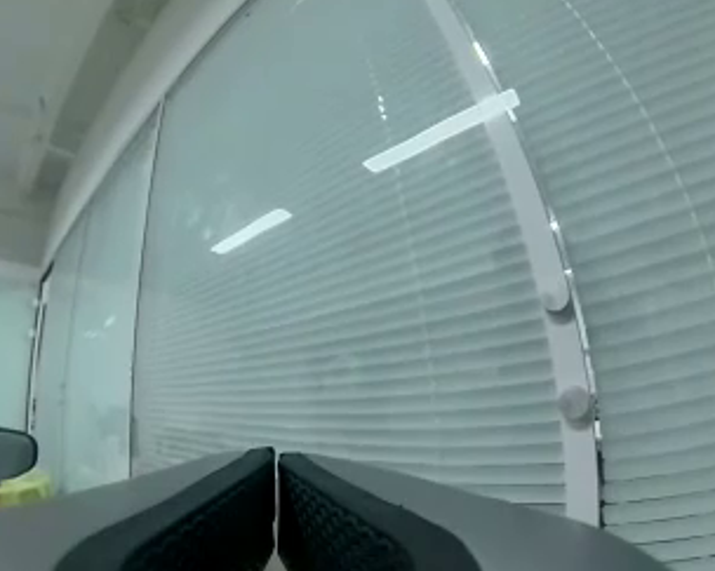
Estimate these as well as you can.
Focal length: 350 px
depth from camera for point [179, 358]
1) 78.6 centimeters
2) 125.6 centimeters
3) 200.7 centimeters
1) 78.6 centimeters

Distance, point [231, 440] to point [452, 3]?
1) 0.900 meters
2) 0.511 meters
1) 0.900 meters

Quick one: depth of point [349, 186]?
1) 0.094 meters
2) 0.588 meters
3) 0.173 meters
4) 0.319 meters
2) 0.588 meters

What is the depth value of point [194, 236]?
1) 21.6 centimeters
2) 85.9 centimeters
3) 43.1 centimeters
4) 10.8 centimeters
2) 85.9 centimeters

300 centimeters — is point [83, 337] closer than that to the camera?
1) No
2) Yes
2) Yes

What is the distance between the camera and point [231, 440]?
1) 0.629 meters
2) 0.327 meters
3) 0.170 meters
1) 0.629 meters

